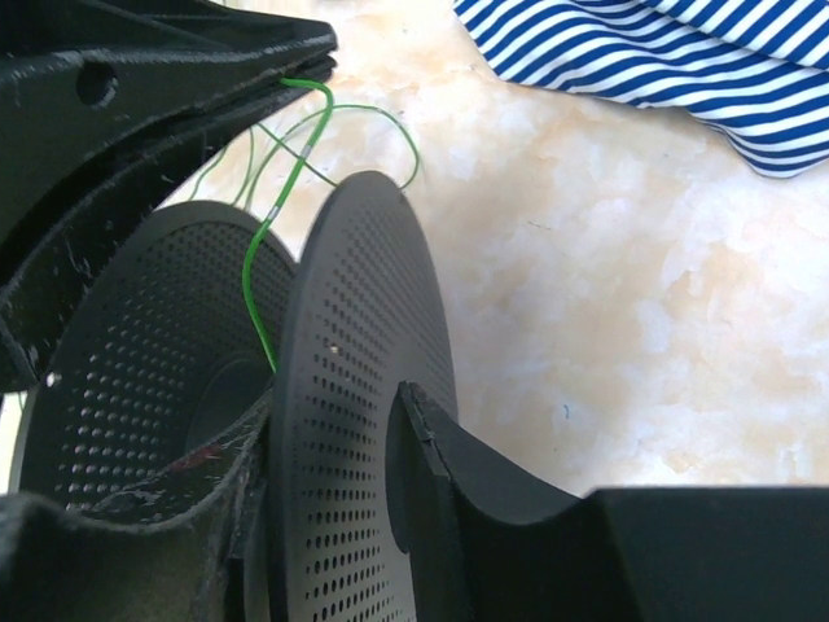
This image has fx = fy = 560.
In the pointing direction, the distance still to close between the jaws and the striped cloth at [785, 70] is 14.9cm.
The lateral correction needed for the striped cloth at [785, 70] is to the right.
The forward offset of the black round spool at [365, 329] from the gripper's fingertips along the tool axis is 0.6cm.
